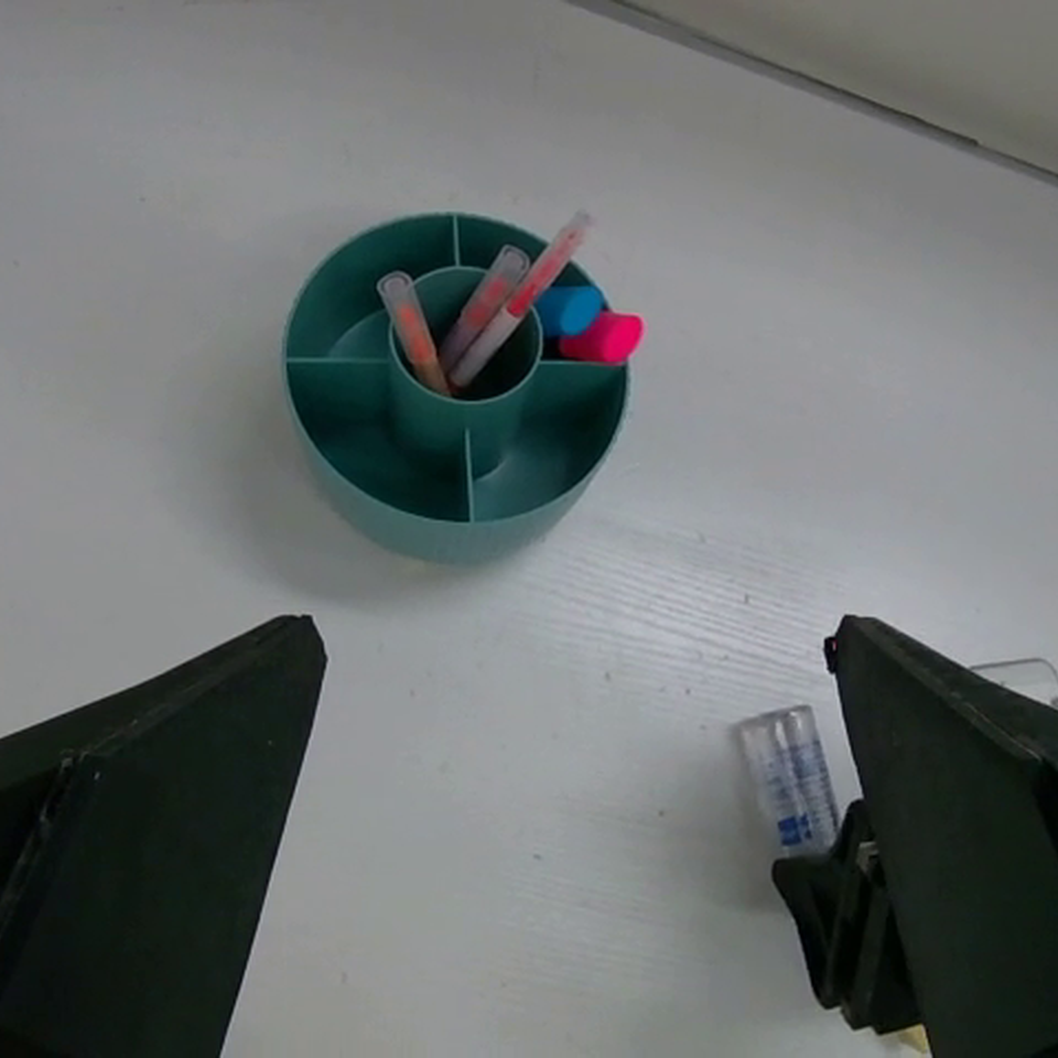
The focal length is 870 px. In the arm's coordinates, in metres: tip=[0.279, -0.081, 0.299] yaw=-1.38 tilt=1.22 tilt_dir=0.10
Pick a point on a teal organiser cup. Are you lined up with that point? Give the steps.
Teal organiser cup: at (455, 459)
Spot straight below the gripper: (461, 759)
Error right in the picture ≈ -0.013 m
Error up in the picture ≈ 0.127 m
Picture right, in the arm's axes = (cos(yaw), sin(yaw)) = (cos(-1.38), sin(-1.38)) = (0.190, -0.982)
Picture up, in the arm's axes = (-sin(yaw), cos(yaw)) = (0.982, 0.190)
Move = error right × picture right + error up × picture up = -0.013 × (0.190, -0.982) + 0.127 × (0.982, 0.190) = (0.122, 0.037) m
Goal = tip + move = (0.279, -0.081) + (0.122, 0.037) = (0.401, -0.044) m
Length of the move = √(0.122² + 0.037²) = 0.127 m
Lined up (within 0.02 m)? 0.127 ≥ 0.02, so no
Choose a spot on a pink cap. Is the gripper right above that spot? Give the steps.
Pink cap: at (605, 336)
Spot straight below the gripper: (461, 759)
Error right in the picture ≈ 0.045 m
Error up in the picture ≈ 0.168 m
Picture right, in the arm's axes = (cos(yaw), sin(yaw)) = (cos(-1.38), sin(-1.38)) = (0.190, -0.982)
Picture up, in the arm's axes = (-sin(yaw), cos(yaw)) = (0.982, 0.190)
Move = error right × picture right + error up × picture up = 0.045 × (0.190, -0.982) + 0.168 × (0.982, 0.190) = (0.174, -0.012) m
Goal = tip + move = (0.279, -0.081) + (0.174, -0.012) = (0.453, -0.093) m
Length of the move = √(0.174² + (-0.012)²) = 0.174 m
Lined up (within 0.02 m)? 0.174 ≥ 0.02, so no
